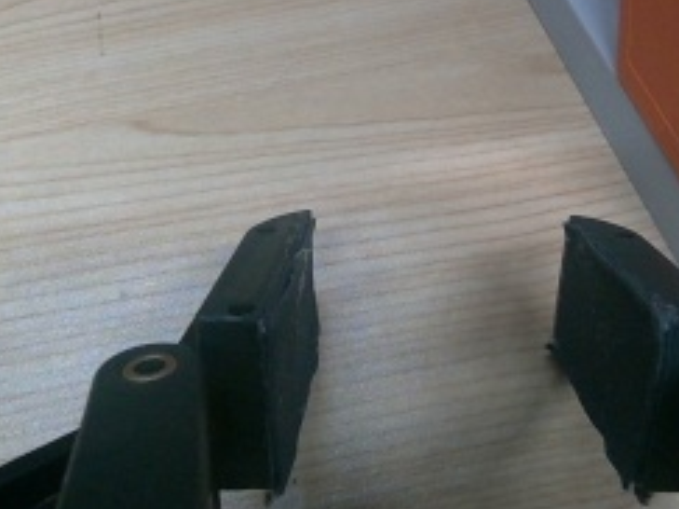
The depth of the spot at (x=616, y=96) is 124 millimetres.
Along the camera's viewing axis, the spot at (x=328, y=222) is 120 millimetres out.
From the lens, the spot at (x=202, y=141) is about 130 millimetres away.
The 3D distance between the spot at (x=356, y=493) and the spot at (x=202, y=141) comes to 77 millimetres.
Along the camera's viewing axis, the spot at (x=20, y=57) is 142 millimetres out.
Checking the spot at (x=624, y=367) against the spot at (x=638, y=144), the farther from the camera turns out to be the spot at (x=638, y=144).
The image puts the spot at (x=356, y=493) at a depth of 96 millimetres.
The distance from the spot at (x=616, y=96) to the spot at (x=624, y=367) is 72 millimetres.
